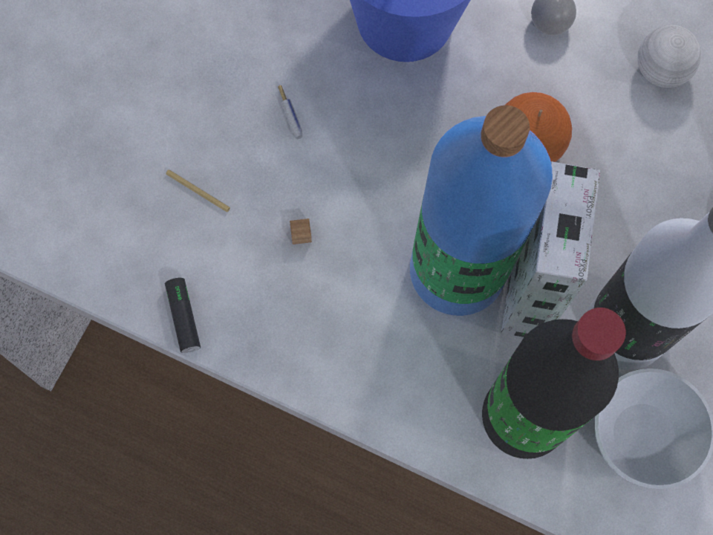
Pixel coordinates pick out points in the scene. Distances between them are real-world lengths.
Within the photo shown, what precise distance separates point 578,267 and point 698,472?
0.232 meters

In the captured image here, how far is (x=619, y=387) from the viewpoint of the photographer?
38.52 inches

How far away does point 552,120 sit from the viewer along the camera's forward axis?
101.1 centimetres

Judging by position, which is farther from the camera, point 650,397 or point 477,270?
point 650,397

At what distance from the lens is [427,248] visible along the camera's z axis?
0.908m

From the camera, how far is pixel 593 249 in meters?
1.043

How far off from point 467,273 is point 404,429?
0.555 ft

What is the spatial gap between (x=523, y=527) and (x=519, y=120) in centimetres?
128.2

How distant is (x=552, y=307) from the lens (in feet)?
3.011

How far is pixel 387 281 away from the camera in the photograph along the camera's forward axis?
3.380 ft

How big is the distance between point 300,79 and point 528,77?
0.718 ft

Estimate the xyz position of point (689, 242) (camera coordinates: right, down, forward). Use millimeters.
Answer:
(230, -17, 787)

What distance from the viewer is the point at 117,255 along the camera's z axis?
3.391 feet

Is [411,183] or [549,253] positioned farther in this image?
[411,183]

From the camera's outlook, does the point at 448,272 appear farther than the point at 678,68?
No

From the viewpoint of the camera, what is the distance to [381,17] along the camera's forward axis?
995 millimetres

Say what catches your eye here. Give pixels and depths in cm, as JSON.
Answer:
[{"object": "box", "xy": [553, 252], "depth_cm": 84.4}, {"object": "cube", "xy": [301, 231], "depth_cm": 102.5}]

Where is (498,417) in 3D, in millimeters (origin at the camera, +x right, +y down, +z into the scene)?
(114, 120, 915)
